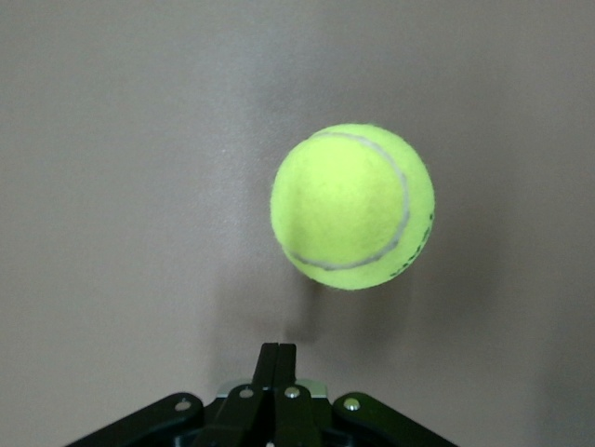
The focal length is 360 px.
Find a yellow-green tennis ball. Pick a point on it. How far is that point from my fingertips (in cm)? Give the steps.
Where the fingertips would meet: at (277, 364), depth ≈ 16.4 cm
Yellow-green tennis ball: at (351, 197), depth ≈ 12.9 cm
Forward = object depth - fingertip depth = 12.9 - 16.4 = -3.5 cm
Right of the fingertips ≈ 2.9 cm
Down from the fingertips ≈ -7.3 cm
Total distance = sqrt(forward^2 + right^2 + down^2) = sqrt((-3.5)^2 + 2.9^2 + (-7.3)^2) = 8.6 cm
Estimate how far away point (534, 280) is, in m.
0.18
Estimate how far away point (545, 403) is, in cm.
18.2
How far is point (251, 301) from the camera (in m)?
0.18
